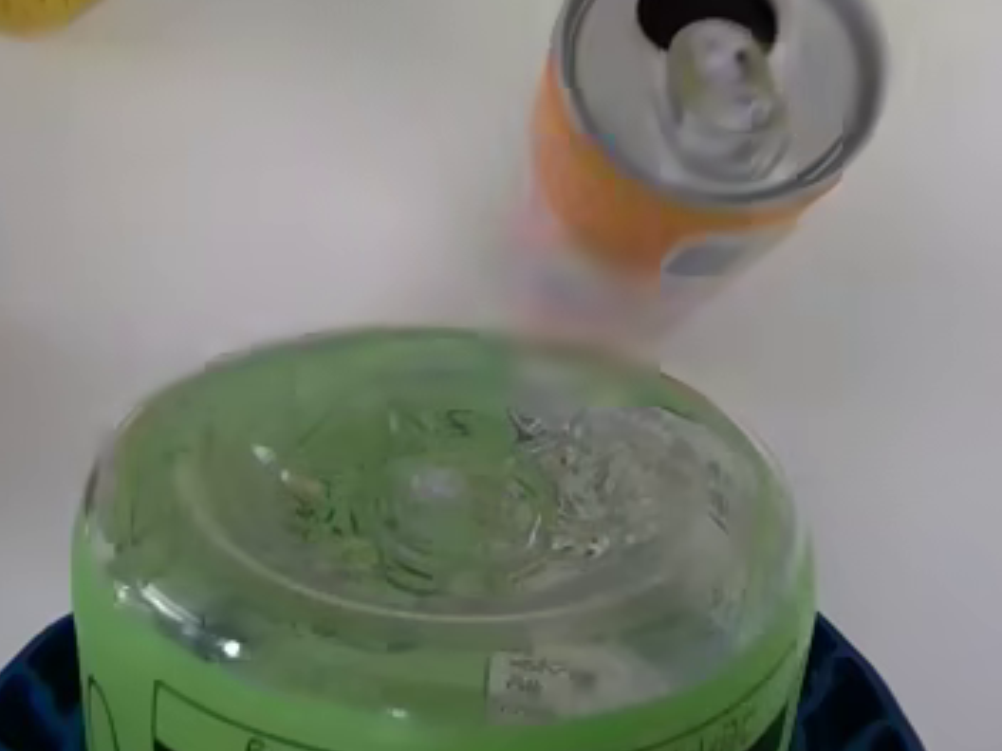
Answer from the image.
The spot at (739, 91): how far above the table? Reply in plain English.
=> Its height is 131 millimeters.
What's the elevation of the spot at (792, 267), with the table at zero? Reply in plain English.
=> Its height is 0 millimeters.
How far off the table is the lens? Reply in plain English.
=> It's 291 millimeters up.
